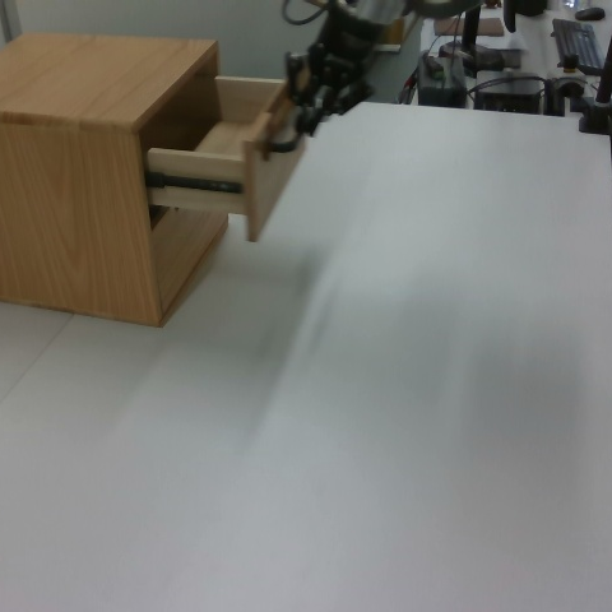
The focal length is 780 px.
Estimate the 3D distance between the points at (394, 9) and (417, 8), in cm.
11.3
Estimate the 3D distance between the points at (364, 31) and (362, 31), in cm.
0.2
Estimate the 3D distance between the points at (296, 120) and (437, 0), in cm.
29.1
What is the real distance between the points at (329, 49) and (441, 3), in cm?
19.2
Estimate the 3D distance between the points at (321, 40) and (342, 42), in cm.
3.1
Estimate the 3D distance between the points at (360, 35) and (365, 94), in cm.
10.0
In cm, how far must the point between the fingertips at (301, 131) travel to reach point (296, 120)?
2.4
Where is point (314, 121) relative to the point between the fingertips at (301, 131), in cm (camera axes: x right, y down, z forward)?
1.6, -1.1, -1.5
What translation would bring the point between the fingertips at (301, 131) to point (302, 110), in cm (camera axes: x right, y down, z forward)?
-0.2, -2.4, -2.9
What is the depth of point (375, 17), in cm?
97.3
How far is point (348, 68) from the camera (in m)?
1.048
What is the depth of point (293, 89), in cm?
106.3
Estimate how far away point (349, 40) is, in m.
0.998
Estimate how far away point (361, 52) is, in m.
1.011
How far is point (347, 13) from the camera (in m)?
0.991
